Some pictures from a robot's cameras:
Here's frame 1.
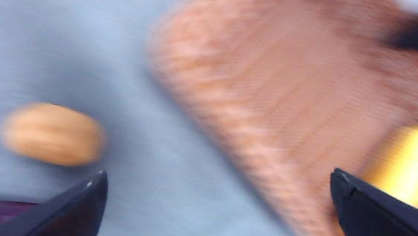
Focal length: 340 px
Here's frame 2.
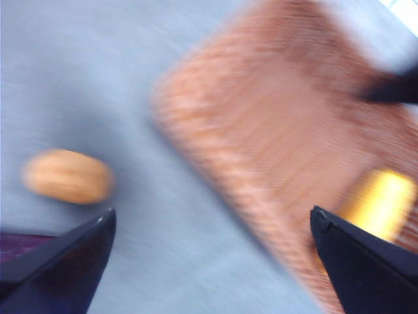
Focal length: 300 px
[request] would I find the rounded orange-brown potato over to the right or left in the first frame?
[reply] Left.
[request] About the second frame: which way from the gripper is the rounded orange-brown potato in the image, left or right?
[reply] Left.
